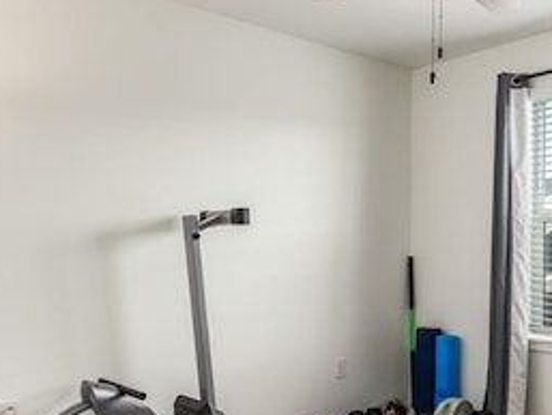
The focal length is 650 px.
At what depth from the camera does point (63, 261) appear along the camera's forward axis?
3.46 m

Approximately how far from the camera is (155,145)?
3743 millimetres

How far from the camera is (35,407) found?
3353 mm

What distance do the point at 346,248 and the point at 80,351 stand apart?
5.79ft

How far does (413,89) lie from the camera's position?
477cm

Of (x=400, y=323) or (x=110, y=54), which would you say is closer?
(x=110, y=54)

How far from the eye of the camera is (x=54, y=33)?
3.52m

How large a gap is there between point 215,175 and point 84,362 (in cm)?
122

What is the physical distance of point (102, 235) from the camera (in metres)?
3.56

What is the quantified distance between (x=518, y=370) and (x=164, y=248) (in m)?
2.19

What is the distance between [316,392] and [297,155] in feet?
5.03

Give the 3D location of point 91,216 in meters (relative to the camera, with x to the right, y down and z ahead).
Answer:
(-0.89, 0.05, 3.55)

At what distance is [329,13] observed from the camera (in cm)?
379

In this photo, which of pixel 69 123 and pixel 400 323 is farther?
pixel 400 323

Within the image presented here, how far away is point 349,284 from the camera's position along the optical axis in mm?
4394

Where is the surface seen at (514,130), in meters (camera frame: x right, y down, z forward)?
(1.48, -0.48, 3.85)

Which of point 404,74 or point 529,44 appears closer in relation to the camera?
point 529,44

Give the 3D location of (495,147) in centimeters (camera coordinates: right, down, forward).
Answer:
(140, -39, 397)

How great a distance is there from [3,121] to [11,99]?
11 centimetres

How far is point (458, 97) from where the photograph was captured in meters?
4.37

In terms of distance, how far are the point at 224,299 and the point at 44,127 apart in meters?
1.29
